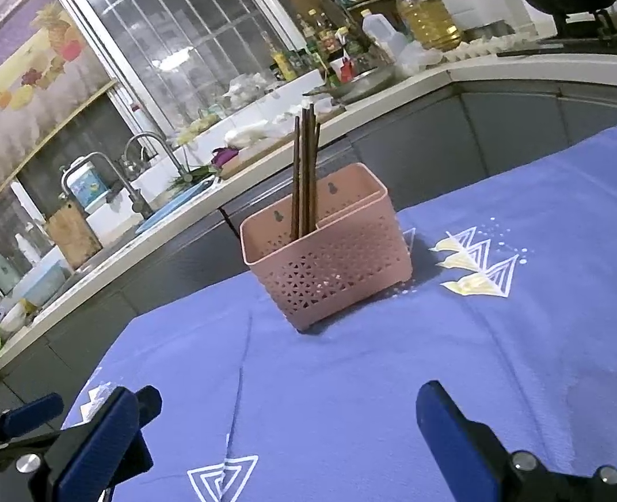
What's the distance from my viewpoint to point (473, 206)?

Roughly 44.9cm.

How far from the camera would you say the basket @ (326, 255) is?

Roughly 36.3cm.

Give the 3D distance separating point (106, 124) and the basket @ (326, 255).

Roughly 140.9cm.

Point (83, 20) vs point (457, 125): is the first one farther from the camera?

Yes.

